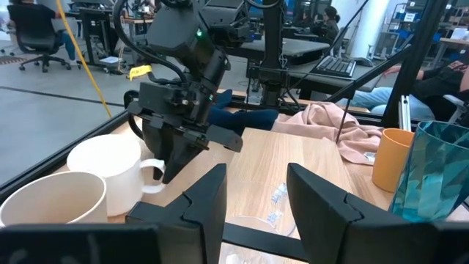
If the photo were flipped vertically, which side would the handle at [152, 162] be on, left or right?
left

If the camera pans right, will the handle at [152, 162] drift toward the middle of the frame?
no

Which way, right or left, should you tell someone standing behind the camera and facing the same way to turn so the white mug at [105, 156] is straight ahead?
left

